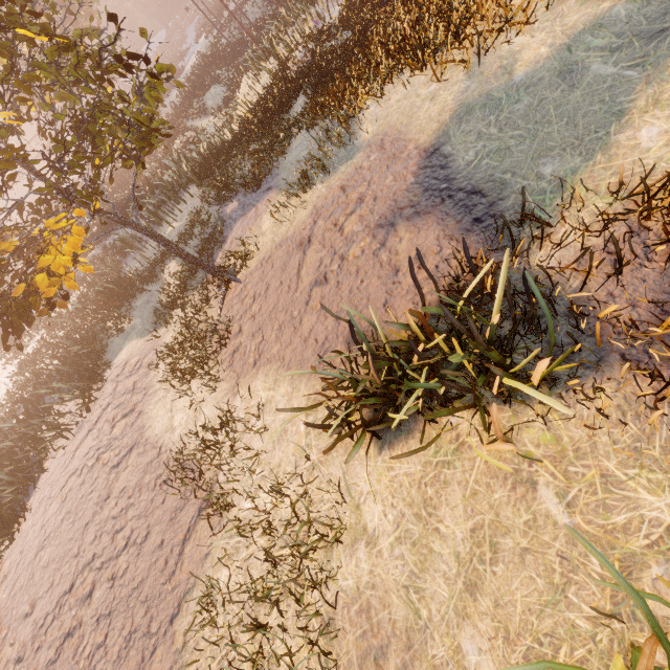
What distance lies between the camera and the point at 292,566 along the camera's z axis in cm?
401

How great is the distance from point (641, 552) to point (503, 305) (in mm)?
2347

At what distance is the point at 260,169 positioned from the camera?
9.48 meters

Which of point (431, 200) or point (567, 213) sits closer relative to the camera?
point (567, 213)

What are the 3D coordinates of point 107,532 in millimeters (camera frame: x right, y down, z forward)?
(-4187, 3629, 6160)

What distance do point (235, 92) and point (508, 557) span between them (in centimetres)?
2732

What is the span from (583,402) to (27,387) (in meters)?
17.9

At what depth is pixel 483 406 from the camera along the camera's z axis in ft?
10.7

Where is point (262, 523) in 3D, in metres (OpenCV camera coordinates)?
(-1.01, 2.63, 4.66)

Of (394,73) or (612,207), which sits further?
(394,73)

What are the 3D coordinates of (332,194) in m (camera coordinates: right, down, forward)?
(-0.05, -2.94, 7.00)

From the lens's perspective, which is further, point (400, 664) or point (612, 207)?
point (612, 207)

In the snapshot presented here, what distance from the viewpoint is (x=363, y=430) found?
4.05 m

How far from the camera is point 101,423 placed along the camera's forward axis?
8.40 meters

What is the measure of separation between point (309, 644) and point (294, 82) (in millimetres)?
15249

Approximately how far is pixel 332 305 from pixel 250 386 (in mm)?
2187

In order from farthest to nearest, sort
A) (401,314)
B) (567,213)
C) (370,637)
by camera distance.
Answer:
(401,314) > (567,213) > (370,637)

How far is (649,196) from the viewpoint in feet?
9.86

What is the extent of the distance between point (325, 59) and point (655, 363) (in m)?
13.8

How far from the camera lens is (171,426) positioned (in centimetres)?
707

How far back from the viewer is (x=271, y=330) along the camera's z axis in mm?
6539

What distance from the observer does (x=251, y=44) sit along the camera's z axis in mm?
23484

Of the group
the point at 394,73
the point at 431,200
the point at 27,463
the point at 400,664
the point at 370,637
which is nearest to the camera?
the point at 400,664
